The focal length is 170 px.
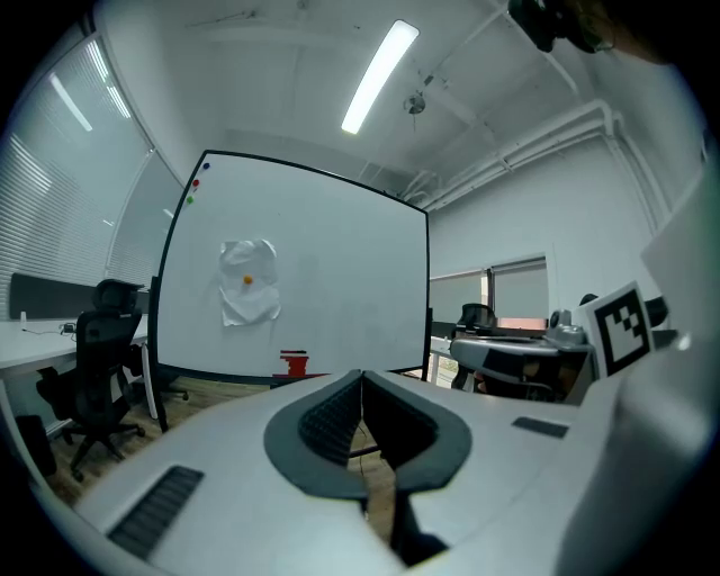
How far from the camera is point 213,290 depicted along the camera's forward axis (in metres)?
0.48

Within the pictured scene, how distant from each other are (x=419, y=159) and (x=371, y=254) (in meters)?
2.70

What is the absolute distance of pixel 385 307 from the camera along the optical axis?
761 mm

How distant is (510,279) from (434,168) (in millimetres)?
2179

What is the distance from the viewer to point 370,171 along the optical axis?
2.65 m

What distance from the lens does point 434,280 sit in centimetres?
289.4

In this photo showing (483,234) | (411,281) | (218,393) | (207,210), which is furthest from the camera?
(483,234)

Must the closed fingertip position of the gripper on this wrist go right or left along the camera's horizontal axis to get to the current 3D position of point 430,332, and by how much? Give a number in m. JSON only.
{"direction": "right", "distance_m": 0.379}

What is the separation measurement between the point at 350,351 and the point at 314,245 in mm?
454

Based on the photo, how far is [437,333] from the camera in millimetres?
2462

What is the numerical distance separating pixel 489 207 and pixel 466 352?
278.9cm

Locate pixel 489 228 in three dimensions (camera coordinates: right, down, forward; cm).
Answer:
(183.5, -82.7, 197.0)

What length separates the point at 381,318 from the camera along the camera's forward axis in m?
0.75

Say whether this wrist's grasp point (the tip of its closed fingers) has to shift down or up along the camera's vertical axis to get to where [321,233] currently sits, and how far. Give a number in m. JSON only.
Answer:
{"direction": "up", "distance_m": 0.275}

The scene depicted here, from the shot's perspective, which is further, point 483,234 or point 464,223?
point 464,223

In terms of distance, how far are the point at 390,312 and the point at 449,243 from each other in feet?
8.13

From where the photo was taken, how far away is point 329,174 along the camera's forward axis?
0.70 meters

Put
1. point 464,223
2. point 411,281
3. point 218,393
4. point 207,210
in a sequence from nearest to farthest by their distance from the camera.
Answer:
point 207,210
point 411,281
point 218,393
point 464,223

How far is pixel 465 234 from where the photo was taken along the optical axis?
235.2 centimetres

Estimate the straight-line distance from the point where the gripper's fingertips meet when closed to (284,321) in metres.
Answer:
0.55

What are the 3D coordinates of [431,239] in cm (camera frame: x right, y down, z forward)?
(137.1, -92.5, 301.3)

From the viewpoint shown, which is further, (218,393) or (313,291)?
(218,393)

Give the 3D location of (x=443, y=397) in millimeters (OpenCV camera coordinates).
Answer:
(39, 50, 65)

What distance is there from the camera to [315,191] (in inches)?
26.29

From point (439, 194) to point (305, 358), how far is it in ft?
9.34

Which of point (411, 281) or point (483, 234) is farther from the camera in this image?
point (483, 234)

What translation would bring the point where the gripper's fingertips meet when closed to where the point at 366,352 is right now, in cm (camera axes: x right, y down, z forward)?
(2.2, 22.8, 59.4)
